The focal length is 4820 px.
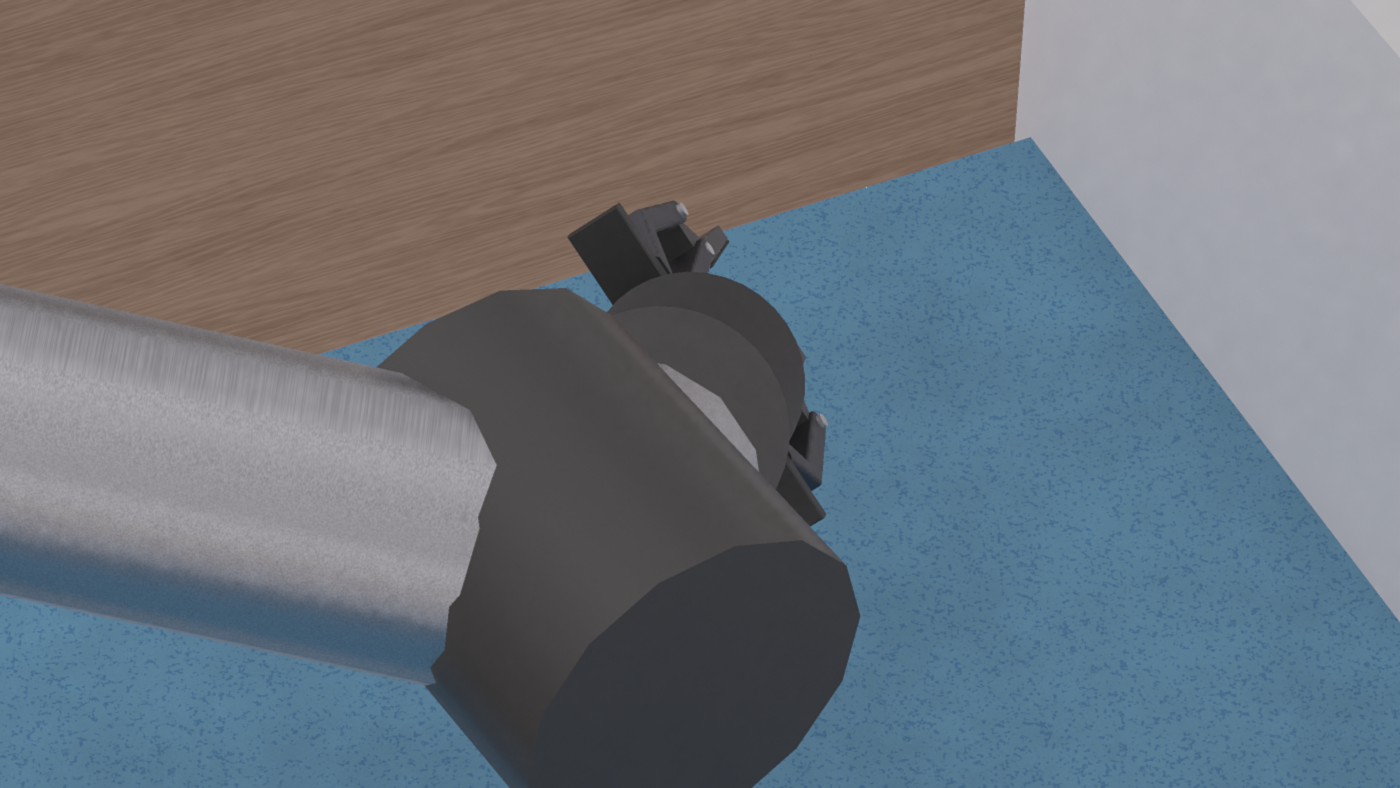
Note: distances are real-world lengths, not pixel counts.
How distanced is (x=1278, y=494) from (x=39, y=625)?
439 mm

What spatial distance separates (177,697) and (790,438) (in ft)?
0.837

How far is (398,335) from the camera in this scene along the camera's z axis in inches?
69.70

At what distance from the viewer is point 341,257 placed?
2953 millimetres

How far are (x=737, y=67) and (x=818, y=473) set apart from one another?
160.4cm

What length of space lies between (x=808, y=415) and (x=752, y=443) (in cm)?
18.2

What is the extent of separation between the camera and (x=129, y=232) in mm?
2967

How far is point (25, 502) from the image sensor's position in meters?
1.219

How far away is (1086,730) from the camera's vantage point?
163.7cm

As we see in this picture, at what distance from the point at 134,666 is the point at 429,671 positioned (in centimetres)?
41.7

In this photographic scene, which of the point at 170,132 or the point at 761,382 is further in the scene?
the point at 170,132

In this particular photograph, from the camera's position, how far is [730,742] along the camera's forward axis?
49.93 inches

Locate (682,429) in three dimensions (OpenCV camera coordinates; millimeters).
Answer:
(-5, 9, 1255)

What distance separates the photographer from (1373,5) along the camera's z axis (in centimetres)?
156.9

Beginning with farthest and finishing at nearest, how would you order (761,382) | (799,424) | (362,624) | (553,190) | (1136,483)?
(553,190) > (1136,483) > (799,424) > (761,382) > (362,624)

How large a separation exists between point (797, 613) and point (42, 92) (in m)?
1.879

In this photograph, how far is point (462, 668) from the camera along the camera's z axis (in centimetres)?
124.0

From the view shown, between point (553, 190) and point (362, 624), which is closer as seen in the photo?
point (362, 624)

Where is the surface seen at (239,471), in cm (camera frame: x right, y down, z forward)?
(-11.7, 2.0, 122.6)

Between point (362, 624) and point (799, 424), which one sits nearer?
point (362, 624)

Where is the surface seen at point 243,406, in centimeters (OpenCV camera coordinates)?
(-11.7, 0.3, 123.2)

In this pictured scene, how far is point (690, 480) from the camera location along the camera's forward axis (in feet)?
4.051

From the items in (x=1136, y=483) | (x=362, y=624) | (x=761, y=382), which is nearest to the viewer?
(x=362, y=624)
